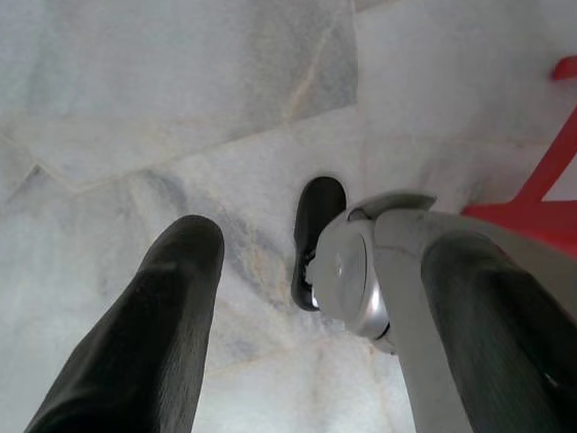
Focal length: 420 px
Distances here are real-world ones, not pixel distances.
Prompt: Distance, pixel <39, 190> to pixel <530, 280>?
Response: About 69.7 centimetres

Prompt: What's the depth to pixel <212, 283>?
Response: About 9.2 centimetres

Prompt: Identify whichever of pixel <469, 406> and pixel <255, 135> lies farther from the camera.
Response: Pixel <255, 135>

Prompt: Can you measure pixel <469, 406> to pixel <212, 283>?
Response: About 5.7 centimetres

Prompt: Are the camera and pixel <39, 190> separated by more than 80 centimetres? Write 1 for yes and 0 for no.
Response: 0

Prompt: Can you measure pixel <175, 14> to pixel <382, 304>?
Response: About 56.5 centimetres

Prompt: From where the camera stands, is pixel <530, 280> or pixel <382, 304> closer?
Response: Pixel <530, 280>

